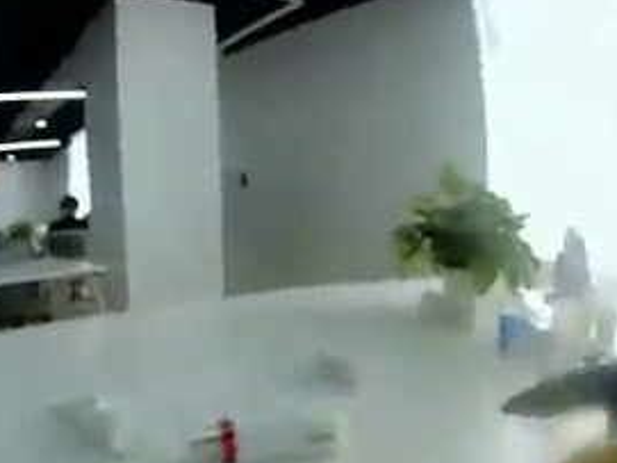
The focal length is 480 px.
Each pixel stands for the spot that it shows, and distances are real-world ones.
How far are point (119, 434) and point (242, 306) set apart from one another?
73.5 cm

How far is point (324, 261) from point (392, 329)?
2.285 metres

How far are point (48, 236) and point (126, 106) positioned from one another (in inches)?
72.20

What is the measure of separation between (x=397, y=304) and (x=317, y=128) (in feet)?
7.239

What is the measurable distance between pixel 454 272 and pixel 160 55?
7.719ft

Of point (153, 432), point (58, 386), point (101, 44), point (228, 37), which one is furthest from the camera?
point (228, 37)

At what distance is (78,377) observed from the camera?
64.1 centimetres

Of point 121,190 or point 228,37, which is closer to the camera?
point 121,190

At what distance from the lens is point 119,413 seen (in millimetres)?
522

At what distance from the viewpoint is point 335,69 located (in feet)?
10.528

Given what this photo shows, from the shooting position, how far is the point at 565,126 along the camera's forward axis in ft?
7.378

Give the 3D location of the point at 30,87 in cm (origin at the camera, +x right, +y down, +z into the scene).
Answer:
(-262.5, -166.2, 422.4)

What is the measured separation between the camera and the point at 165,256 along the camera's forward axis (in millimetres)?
2788

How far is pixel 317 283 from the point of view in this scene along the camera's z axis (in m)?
3.343

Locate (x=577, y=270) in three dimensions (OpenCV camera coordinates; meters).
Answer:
(0.576, 0.033, 0.922)

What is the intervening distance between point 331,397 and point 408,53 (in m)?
2.688

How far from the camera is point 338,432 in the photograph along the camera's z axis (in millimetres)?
452

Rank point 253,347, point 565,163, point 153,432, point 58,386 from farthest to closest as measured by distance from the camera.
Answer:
point 565,163, point 253,347, point 58,386, point 153,432

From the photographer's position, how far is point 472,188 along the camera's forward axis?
117.6 cm

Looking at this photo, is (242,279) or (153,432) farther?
(242,279)

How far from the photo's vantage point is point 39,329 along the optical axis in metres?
0.955

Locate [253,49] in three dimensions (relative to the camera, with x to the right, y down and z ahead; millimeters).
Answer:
(-348, -1489, 3704)

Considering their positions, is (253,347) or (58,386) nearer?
(58,386)
